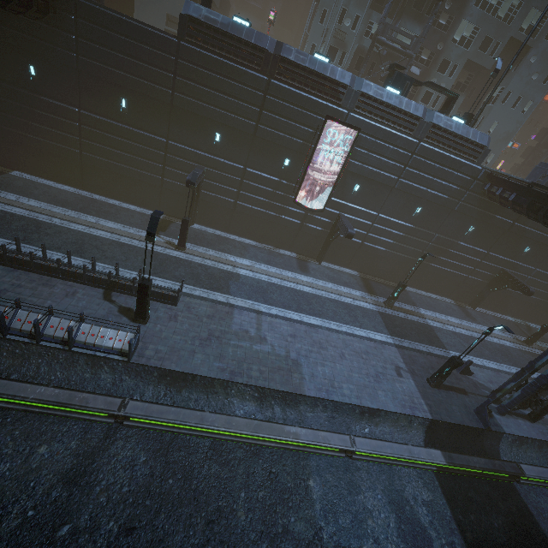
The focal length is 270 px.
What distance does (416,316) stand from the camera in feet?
77.8

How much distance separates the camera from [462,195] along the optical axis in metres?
23.0

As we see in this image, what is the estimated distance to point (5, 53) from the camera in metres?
17.5

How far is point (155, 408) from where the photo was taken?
1096 centimetres

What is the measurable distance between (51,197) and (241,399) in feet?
65.4

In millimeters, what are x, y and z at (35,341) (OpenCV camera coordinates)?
(-9689, 2731, 11133)

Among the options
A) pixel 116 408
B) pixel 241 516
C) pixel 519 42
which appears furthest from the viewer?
pixel 519 42

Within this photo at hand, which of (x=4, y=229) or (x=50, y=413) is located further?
(x=4, y=229)

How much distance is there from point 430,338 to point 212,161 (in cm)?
2180

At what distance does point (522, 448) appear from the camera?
52.7ft

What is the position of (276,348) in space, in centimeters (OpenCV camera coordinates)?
(12, 412, 1524)

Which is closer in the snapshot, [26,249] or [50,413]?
[50,413]

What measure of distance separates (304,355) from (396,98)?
62.9 ft

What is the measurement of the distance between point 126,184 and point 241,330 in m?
16.0

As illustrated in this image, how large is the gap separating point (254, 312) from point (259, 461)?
25.8 feet

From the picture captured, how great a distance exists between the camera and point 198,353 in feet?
43.6

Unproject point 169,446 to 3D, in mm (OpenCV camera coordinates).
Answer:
(-4058, 6730, 10688)

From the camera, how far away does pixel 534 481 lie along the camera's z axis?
48.6 feet

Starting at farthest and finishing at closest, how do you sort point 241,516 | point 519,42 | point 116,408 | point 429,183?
point 519,42 > point 429,183 > point 116,408 > point 241,516

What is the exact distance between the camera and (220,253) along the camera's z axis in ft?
70.0

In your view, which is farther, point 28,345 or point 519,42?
point 519,42

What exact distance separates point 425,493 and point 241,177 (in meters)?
22.4

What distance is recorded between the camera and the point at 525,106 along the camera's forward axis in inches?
1257
